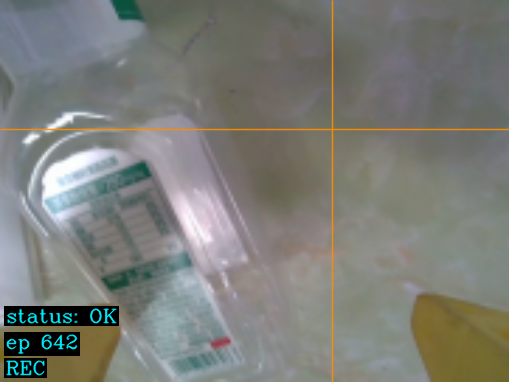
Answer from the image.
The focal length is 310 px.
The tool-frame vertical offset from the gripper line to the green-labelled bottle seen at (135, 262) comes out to 0.8 inches up.
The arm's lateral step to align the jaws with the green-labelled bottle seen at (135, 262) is 1.3 inches left.
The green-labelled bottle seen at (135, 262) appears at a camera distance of 3.3 inches.
